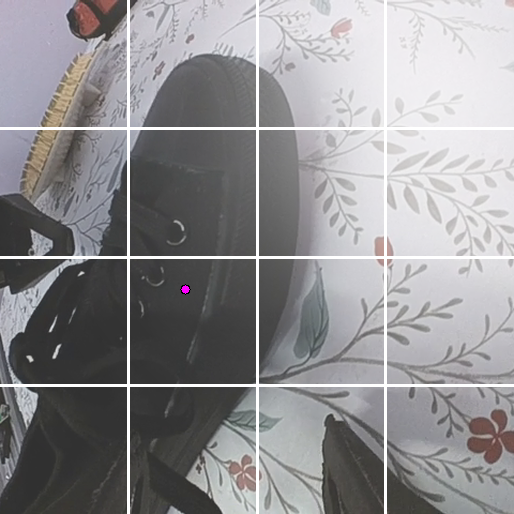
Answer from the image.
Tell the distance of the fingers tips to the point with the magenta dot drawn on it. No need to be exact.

5 cm away.

